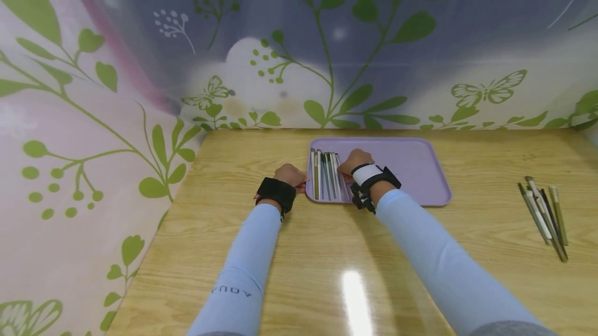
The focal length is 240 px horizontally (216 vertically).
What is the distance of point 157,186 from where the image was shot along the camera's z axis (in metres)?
0.481

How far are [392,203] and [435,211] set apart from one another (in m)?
0.194

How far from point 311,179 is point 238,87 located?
11.94 inches

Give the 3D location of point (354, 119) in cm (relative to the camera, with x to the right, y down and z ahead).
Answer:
(13.9, -13.6, 58.6)

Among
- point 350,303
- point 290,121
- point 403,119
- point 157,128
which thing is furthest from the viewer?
point 290,121

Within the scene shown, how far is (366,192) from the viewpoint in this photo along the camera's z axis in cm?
40.9

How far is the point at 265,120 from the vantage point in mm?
636

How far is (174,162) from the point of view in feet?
1.772

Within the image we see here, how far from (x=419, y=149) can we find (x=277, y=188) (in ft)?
1.257

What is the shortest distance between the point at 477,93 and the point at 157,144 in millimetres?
663

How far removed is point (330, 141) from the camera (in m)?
0.630

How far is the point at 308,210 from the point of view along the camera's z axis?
49.9cm

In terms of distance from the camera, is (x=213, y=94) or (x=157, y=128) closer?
(x=157, y=128)

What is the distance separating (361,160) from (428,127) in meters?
0.271

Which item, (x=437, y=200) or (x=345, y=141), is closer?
(x=437, y=200)

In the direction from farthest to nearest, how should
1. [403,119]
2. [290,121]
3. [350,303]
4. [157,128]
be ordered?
[290,121], [403,119], [157,128], [350,303]

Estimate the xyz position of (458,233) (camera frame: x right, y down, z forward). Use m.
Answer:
(0.298, 0.135, 0.439)

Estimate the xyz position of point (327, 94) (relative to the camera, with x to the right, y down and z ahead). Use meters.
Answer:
(0.064, -0.187, 0.533)

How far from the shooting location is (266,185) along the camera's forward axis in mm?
410

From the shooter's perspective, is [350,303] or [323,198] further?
[323,198]

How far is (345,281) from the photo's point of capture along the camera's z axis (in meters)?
0.397

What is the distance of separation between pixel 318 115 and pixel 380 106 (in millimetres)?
149

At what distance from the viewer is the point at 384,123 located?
1.930 ft
